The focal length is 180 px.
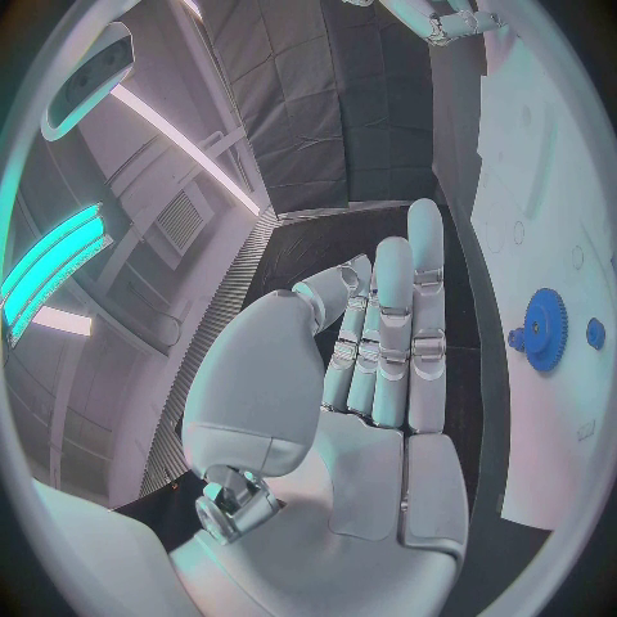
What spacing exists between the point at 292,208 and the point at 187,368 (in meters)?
1.235

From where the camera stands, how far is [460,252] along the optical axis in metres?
0.717

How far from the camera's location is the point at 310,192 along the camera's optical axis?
3.838ft

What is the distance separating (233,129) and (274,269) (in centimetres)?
186.6

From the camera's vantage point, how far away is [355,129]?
2.514 feet

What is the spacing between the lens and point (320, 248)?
107.7 cm

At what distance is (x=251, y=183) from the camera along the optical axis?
81.36 inches

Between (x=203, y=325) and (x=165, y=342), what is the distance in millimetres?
452

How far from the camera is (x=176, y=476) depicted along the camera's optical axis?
24.87 inches

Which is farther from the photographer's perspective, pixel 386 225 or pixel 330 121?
pixel 386 225

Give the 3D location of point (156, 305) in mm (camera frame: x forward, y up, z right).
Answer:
(1261, 29, -1452)

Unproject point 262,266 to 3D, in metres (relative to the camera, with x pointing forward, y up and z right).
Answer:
(1.203, 0.242, -0.344)

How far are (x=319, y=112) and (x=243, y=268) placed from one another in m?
1.005

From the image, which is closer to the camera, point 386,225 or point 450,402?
point 450,402

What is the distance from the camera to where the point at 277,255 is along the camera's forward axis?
1206mm

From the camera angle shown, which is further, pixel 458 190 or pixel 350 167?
pixel 350 167

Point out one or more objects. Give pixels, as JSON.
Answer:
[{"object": "gear", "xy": [546, 329]}]

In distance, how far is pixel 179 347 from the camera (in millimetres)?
1111
